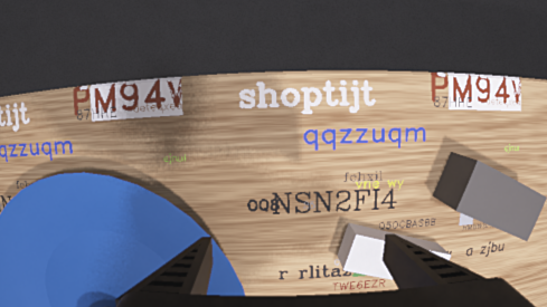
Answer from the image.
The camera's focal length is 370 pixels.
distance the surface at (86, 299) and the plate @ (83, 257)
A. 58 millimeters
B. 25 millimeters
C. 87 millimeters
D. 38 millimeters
D
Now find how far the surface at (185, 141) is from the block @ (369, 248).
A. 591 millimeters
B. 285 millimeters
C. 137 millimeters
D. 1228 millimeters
C
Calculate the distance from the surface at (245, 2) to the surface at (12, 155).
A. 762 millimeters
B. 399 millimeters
A
